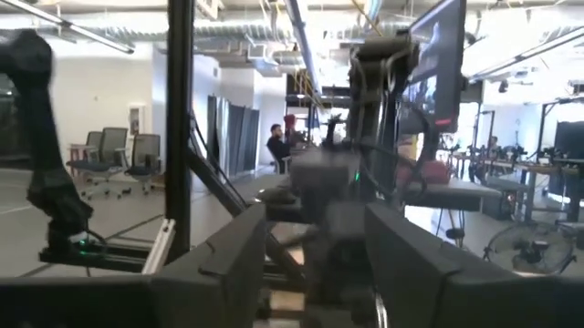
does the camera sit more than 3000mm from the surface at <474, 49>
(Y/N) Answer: Y.
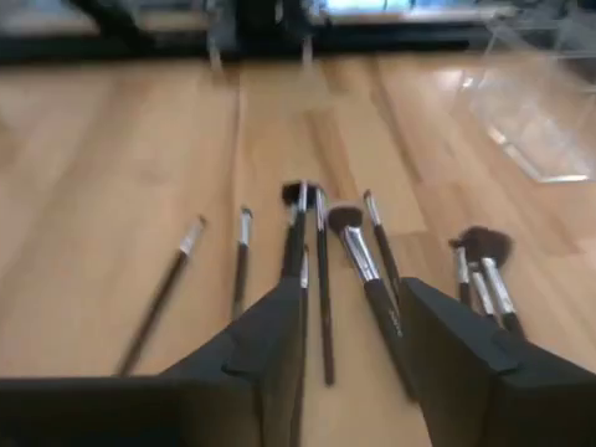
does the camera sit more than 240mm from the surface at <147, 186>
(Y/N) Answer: Y.
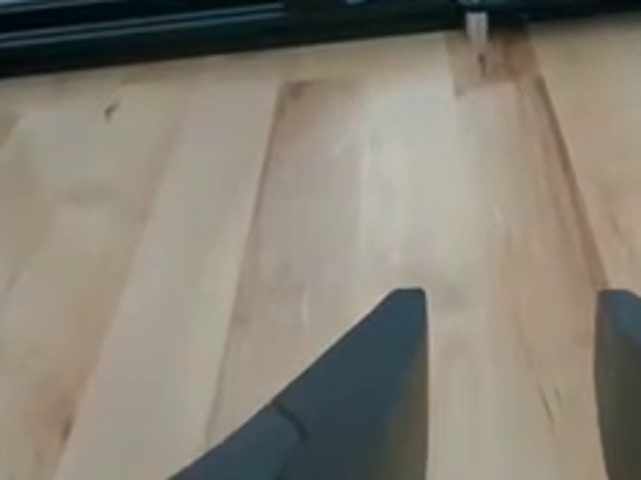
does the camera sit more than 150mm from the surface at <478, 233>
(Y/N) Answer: Y.
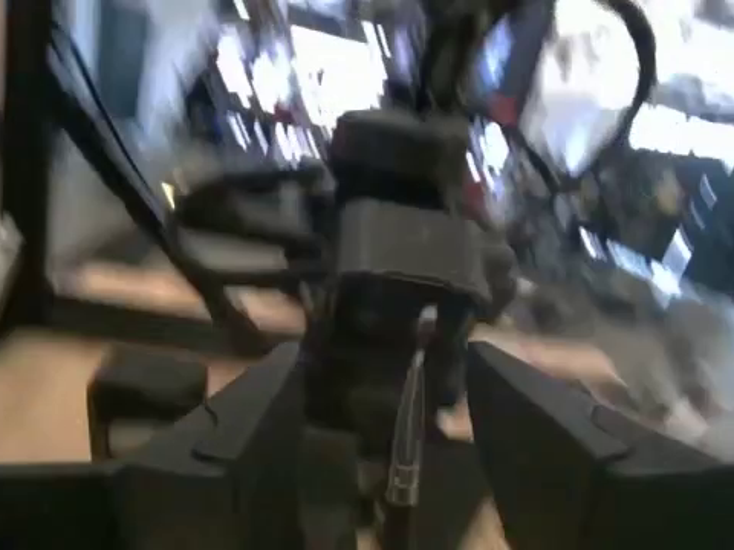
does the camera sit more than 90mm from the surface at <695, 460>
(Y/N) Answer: N.
